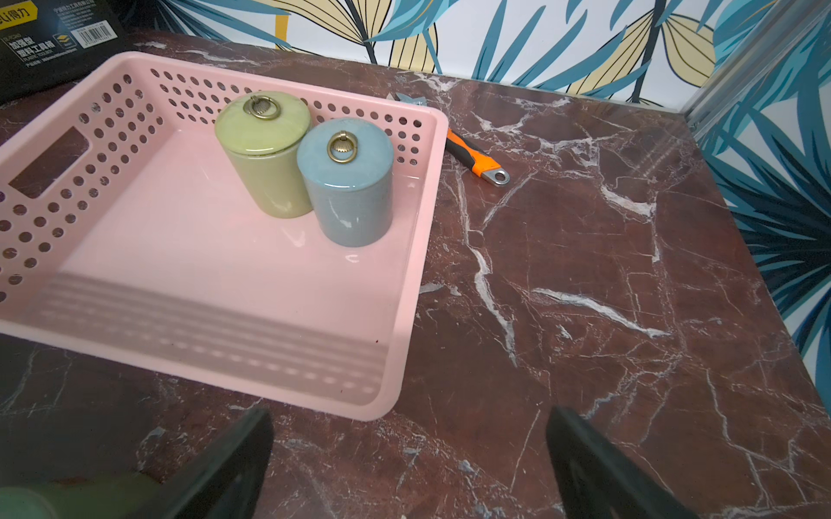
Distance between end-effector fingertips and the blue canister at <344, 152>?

19.2 centimetres

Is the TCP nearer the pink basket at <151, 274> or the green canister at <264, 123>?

the green canister

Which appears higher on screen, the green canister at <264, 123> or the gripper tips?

the green canister at <264, 123>

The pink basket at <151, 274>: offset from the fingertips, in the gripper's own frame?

24.2 centimetres left, 4.9 centimetres down, 17.2 centimetres forward

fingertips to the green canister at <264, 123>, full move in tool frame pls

12.1 centimetres left, 7.1 centimetres up, 19.7 centimetres forward

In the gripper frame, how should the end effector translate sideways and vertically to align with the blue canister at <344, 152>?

5.2 centimetres left, 5.3 centimetres up

